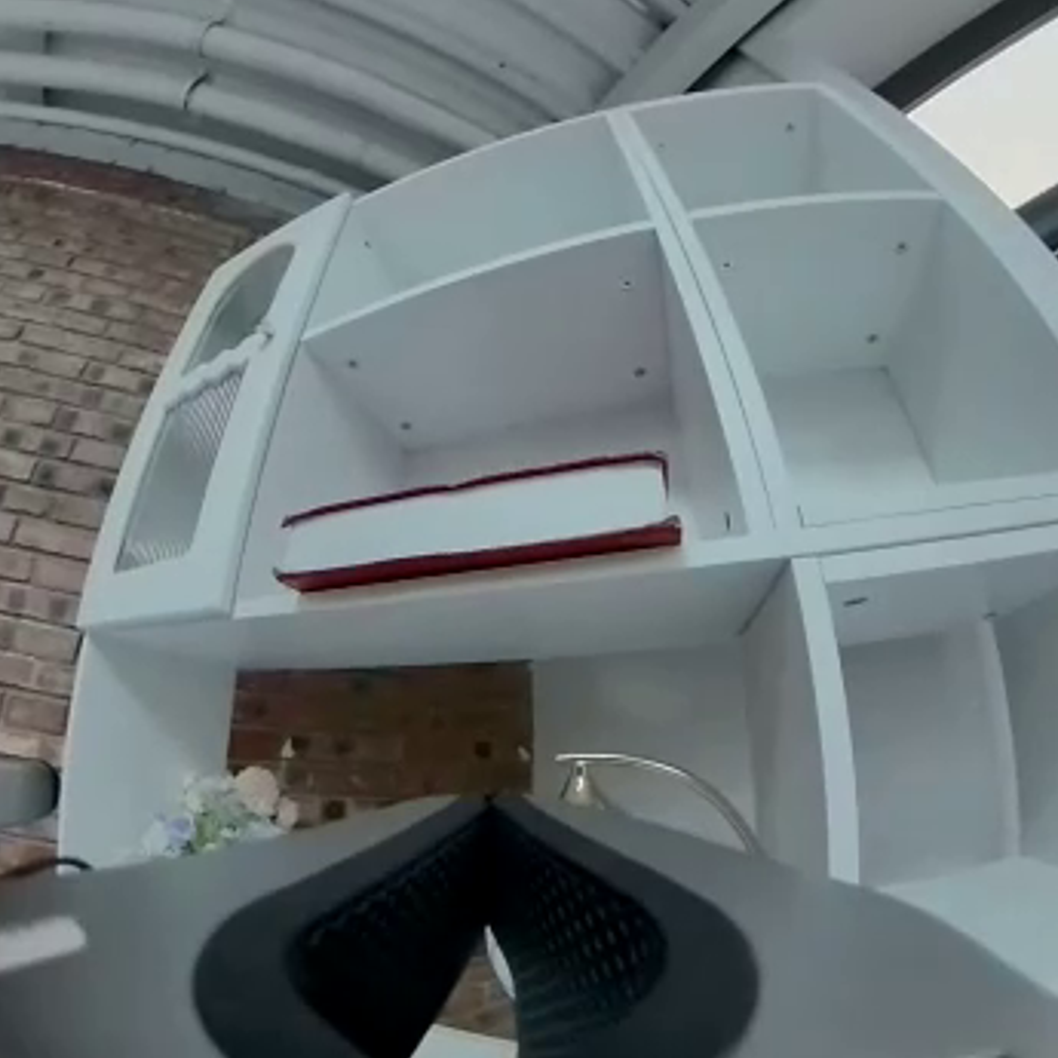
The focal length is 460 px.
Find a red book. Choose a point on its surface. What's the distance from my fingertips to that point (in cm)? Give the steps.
Where the fingertips would meet: pixel (472, 793), depth ≈ 10.7 cm
Red book: pixel (476, 525), depth ≈ 27.7 cm
Ahead = object depth − fingertip depth = 27.7 − 10.7 = 17.0 cm
Right of the fingertips ≈ -0.7 cm
Down from the fingertips ≈ -8.3 cm
Straight-line distance = √(ahead² + right² + down²) = √(17.0² + (-0.7)² + (-8.3)²) = 18.9 cm
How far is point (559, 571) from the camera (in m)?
0.269
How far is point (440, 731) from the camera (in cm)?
92.3
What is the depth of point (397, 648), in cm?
46.7
